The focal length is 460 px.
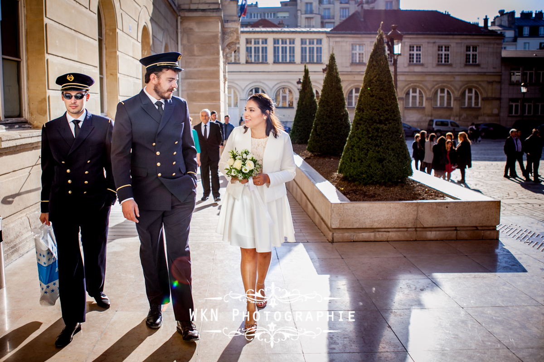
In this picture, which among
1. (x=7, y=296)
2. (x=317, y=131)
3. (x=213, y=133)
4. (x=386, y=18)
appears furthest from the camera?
(x=386, y=18)

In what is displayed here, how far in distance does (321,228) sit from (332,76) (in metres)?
7.56

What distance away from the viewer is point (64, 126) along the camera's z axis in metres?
4.06

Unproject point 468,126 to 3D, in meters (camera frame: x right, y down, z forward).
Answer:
(19.79, -5.46, 46.81)

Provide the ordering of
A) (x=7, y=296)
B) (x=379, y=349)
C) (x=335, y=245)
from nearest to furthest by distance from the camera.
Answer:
(x=379, y=349)
(x=7, y=296)
(x=335, y=245)

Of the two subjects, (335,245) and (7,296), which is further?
(335,245)

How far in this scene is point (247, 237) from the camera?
4.12 m

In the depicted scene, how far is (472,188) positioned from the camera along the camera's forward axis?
12922 millimetres

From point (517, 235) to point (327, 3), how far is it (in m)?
75.7

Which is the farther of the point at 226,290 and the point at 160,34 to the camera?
the point at 160,34

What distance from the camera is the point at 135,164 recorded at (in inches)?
152

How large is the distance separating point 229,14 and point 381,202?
1593cm

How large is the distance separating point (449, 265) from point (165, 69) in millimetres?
4161

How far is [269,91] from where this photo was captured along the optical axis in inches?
1897

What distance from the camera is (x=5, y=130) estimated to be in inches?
232

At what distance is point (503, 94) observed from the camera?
4778cm

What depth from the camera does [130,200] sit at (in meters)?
3.68

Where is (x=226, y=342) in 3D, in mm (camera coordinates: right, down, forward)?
(-374, 1331, 3818)

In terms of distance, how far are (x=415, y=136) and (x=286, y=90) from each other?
3535 centimetres

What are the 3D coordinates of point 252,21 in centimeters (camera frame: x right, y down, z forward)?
(-339, -2756, 7994)

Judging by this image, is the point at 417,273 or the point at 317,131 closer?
the point at 417,273

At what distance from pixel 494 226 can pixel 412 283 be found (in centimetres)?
264

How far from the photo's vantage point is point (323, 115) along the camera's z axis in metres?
13.6
